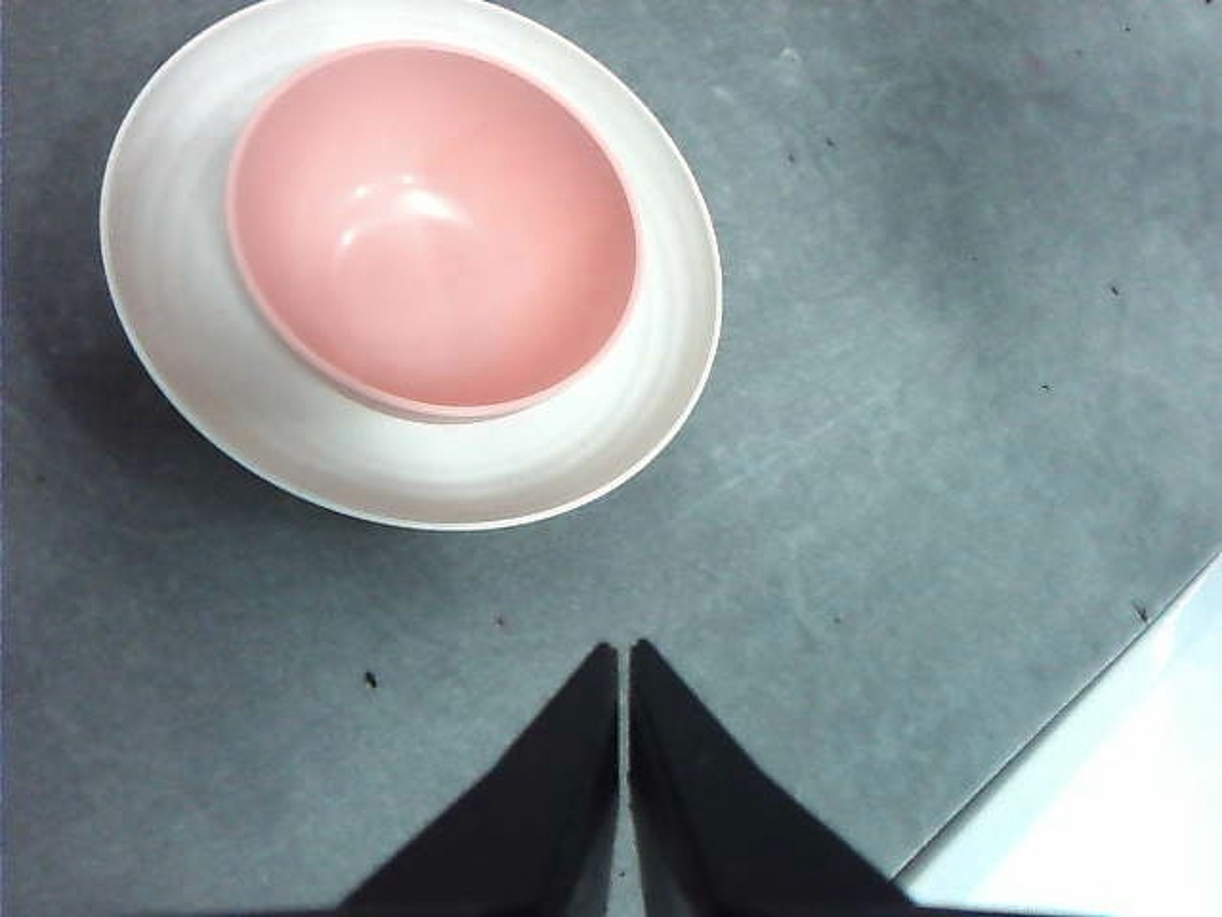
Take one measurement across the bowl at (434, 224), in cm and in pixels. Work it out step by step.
Physical span ≈ 12.0 cm
Opposite edges: (254, 123), (614, 329)
Span in the image = √((614 - 254)² + (329 - 123)²) = 415 px
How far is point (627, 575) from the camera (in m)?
0.30
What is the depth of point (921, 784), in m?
0.32
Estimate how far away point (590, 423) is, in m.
0.27
